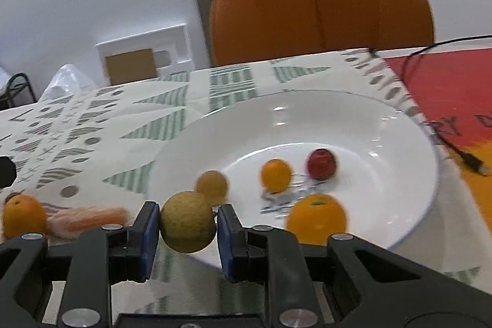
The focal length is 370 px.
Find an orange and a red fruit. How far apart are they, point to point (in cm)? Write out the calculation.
Orange: at (24, 214), depth ≈ 27.5 cm
Red fruit: at (322, 165), depth ≈ 26.4 cm
Difference in the image plane ≈ 23.8 cm
Depth difference = 27.5 − 26.4 = 1.1 cm
Straight-line distance = √(difference in the image plane² + depth difference²) = √(23.8² + 1.1²) = 23.8 cm
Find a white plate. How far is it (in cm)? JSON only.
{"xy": [385, 179], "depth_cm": 24.0}
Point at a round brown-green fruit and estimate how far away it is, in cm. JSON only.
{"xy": [186, 214], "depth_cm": 12.8}
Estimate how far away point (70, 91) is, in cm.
169.8
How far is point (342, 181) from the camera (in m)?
0.261
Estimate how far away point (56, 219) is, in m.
0.278
